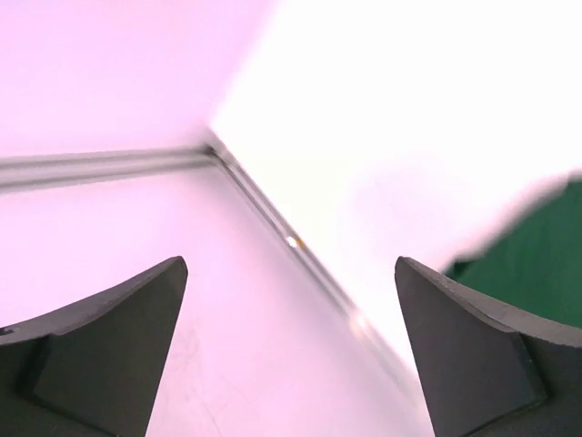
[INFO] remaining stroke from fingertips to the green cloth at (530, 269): 10.5 cm
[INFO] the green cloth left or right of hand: Right
